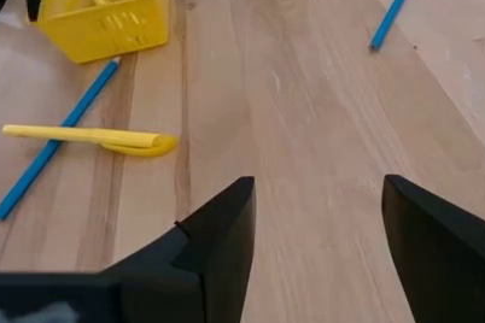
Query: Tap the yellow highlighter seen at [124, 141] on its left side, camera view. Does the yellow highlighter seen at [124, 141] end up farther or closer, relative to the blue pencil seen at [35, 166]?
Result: farther
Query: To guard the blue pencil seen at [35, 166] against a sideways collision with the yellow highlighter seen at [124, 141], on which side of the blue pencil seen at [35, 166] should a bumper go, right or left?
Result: right
